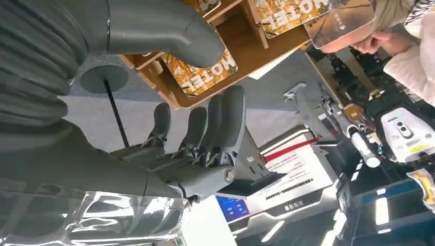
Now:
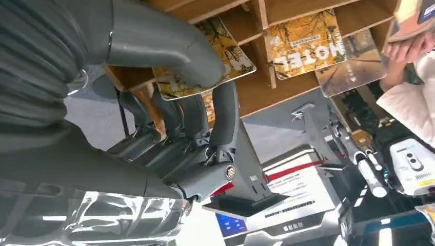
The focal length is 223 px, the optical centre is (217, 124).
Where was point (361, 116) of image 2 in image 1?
[351, 90]
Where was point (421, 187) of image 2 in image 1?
[412, 153]
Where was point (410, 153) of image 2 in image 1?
[400, 122]
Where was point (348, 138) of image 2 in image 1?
[340, 113]
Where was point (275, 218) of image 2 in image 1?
[275, 199]
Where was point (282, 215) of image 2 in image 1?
[282, 195]
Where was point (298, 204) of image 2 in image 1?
[297, 183]
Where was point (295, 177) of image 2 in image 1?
[292, 157]
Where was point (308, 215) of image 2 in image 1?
[307, 193]
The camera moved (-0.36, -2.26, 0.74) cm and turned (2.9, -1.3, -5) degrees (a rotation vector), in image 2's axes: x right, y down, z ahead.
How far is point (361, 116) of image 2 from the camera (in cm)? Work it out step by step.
Same point in image 1: (351, 90)
Lens distortion: small
Corrected for the turn = (351, 90) rotated by (-2.9, 1.3, 5) degrees = (359, 113)
Shift in y = 113 − 116 = -3 px, too small to triangulate
Depth by eye ≈ 170.8 cm
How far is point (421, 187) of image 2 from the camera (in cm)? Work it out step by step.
Same point in image 1: (412, 153)
Lens distortion: small
Corrected for the turn = (412, 153) rotated by (-2.9, 1.3, 5) degrees = (419, 183)
Shift in y = 183 − 187 = -4 px, too small to triangulate
Depth by eye ≈ 145.7 cm
